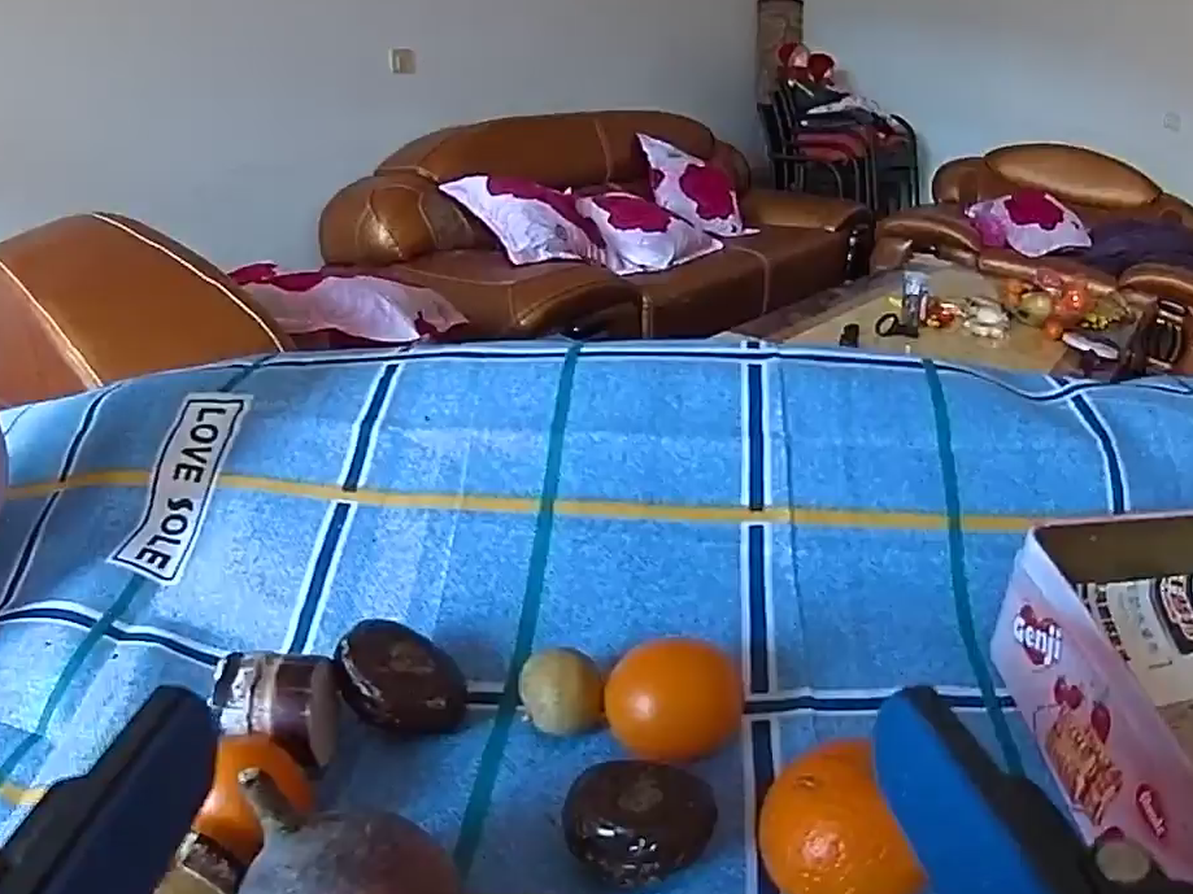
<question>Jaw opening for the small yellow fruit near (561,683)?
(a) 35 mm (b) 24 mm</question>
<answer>(b)</answer>
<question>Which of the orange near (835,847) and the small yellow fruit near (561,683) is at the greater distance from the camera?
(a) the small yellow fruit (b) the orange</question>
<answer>(a)</answer>
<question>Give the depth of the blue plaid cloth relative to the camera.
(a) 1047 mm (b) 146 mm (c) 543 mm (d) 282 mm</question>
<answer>(d)</answer>
